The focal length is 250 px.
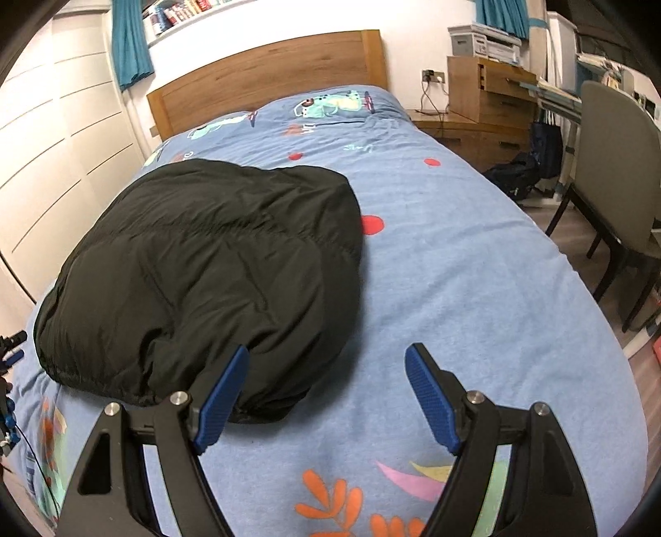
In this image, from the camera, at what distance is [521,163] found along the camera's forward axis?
965 mm

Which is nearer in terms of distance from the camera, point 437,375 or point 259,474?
point 437,375

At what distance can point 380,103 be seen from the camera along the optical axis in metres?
0.944

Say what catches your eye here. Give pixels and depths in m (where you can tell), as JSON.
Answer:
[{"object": "grey chair", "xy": [616, 174]}, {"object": "wooden headboard", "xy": [269, 79], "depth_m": 1.143}, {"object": "printer", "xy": [483, 41]}, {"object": "jacket", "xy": [207, 264], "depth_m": 0.205}]

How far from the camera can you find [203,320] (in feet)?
0.599

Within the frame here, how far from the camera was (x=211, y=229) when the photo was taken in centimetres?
21.9

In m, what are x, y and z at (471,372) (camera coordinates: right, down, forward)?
(0.129, 0.085, 0.190)

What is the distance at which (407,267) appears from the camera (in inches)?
11.52

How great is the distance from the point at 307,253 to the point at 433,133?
1321 millimetres

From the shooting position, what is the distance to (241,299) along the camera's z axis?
191 mm

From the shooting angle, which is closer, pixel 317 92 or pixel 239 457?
pixel 239 457

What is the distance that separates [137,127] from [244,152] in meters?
1.370

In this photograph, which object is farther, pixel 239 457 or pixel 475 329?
pixel 475 329

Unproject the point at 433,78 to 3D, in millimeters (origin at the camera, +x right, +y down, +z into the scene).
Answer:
(684, -1276, 1150)

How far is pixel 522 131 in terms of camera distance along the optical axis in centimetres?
100.2

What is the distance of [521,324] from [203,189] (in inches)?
15.08

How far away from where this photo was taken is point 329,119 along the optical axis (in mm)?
913

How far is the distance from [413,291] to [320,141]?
2.040 feet
